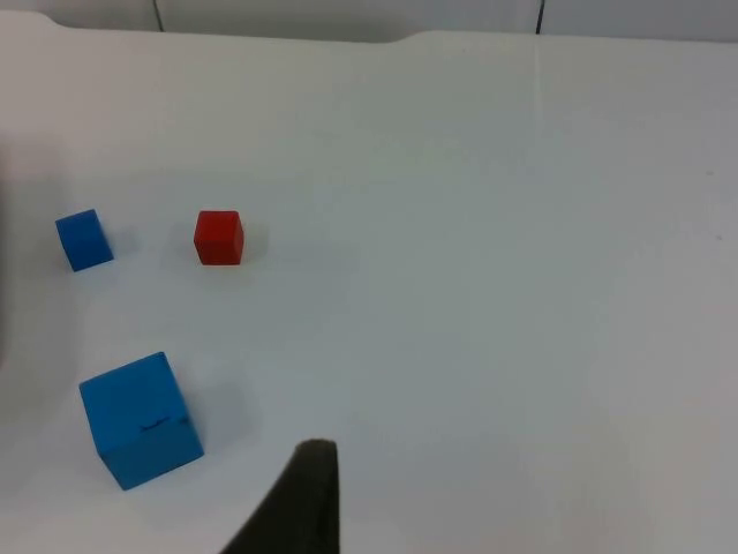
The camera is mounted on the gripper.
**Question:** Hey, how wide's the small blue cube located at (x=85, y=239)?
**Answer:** 3.0 cm or so.

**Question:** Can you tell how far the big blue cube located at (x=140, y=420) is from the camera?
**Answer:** That's 38.4 cm.

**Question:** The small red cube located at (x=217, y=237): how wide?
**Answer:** About 3.6 cm across.

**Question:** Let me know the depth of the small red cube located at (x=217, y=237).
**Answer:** I'd estimate 50.2 cm.

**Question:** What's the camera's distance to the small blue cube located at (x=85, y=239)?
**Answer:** It's roughly 50.6 cm from the lens.

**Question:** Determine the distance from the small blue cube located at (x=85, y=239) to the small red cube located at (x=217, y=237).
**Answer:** Approximately 9.4 cm.

